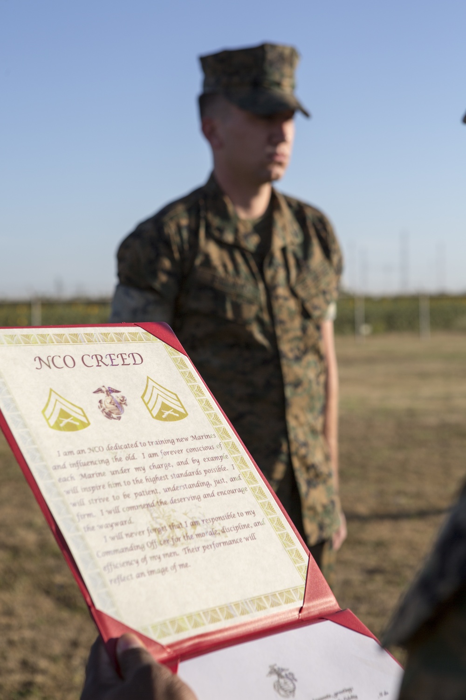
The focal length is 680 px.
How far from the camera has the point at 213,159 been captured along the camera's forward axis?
256cm

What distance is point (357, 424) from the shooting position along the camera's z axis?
9953mm

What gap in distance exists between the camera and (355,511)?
18.8 ft

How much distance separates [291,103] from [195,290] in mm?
755

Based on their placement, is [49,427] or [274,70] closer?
[49,427]

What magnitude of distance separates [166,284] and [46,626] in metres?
2.40

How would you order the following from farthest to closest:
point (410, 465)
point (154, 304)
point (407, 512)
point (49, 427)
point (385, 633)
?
point (410, 465), point (407, 512), point (154, 304), point (49, 427), point (385, 633)

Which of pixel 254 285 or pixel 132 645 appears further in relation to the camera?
pixel 254 285

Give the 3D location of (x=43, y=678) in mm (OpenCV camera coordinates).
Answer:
(-916, 1581, 3260)

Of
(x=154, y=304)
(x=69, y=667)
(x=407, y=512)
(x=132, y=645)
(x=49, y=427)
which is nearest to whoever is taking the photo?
(x=132, y=645)

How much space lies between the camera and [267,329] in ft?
8.09

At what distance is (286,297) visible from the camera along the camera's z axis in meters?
2.50

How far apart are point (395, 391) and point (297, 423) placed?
11.5 metres

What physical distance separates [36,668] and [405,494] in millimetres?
3885

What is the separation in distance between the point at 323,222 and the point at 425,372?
1473 cm

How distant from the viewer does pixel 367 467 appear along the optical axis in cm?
729

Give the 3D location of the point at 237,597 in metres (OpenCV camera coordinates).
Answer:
(0.01, 0.33, 0.91)

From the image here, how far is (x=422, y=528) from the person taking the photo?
17.5 ft

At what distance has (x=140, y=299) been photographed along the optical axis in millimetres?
2348

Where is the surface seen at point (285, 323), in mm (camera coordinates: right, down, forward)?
(192, -98, 2473)

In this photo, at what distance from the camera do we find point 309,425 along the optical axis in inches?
100

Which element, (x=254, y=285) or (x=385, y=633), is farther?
(x=254, y=285)

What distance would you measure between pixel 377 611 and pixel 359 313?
28.5 meters
